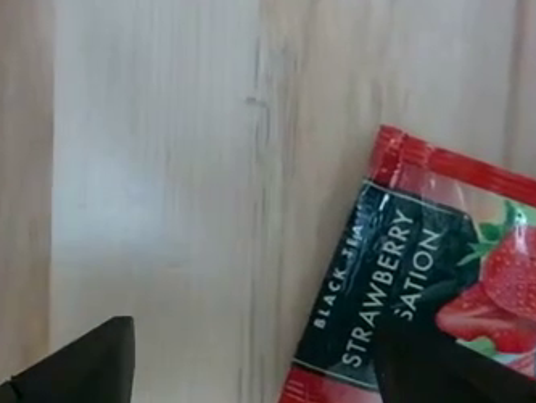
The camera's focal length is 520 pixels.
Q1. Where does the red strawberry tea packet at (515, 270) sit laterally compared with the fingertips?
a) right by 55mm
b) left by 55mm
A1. a

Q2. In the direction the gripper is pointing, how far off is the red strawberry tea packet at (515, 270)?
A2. 6mm

